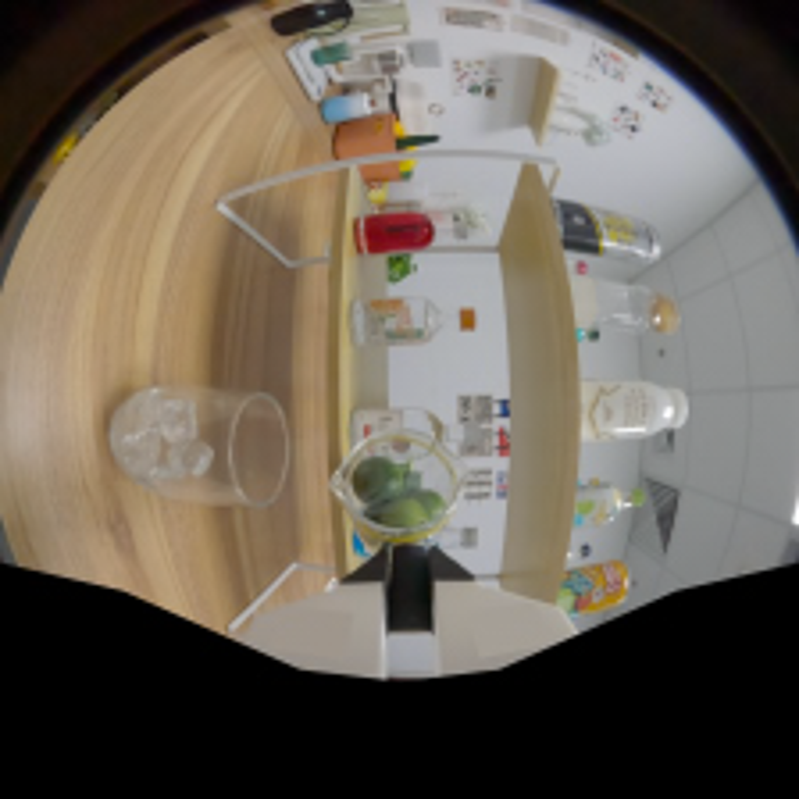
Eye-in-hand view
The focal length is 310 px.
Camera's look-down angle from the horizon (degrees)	8°
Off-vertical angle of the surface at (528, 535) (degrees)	89°
